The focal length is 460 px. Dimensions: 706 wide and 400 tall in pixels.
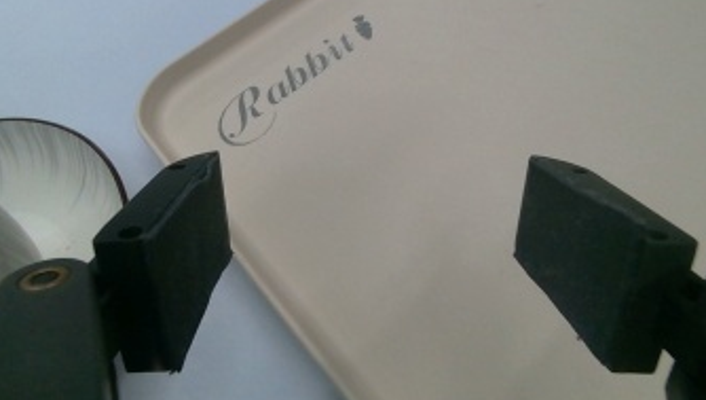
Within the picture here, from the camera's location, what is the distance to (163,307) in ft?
0.253

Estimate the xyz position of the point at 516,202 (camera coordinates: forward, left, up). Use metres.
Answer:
(0.182, -0.064, -0.001)

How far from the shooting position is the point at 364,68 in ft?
0.756

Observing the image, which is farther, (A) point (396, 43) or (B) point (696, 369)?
(A) point (396, 43)

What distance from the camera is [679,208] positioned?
6.71 inches

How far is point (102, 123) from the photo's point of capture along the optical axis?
24.6cm

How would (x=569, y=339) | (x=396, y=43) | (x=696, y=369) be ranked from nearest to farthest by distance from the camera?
(x=696, y=369) → (x=569, y=339) → (x=396, y=43)

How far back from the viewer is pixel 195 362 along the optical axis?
0.171m

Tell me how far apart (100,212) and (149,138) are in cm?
4.3

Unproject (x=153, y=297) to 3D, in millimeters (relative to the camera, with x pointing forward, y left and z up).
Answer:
(75, 33, -16)

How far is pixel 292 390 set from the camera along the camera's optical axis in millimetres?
161

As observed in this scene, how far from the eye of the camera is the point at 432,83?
0.717 ft

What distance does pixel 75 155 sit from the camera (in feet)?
0.651

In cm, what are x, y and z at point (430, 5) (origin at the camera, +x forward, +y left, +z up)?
(24.6, -4.1, 10.5)

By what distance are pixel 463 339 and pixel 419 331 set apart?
1.5 centimetres

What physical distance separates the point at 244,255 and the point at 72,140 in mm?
93

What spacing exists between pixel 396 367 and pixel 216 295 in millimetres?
77

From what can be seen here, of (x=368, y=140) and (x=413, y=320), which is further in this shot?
(x=368, y=140)

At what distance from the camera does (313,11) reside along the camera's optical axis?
0.851ft

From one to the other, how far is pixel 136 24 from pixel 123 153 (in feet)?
0.343

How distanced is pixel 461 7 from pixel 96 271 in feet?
0.739

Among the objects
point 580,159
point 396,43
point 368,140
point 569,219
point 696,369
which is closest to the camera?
point 696,369

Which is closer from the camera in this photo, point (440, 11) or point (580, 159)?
point (580, 159)
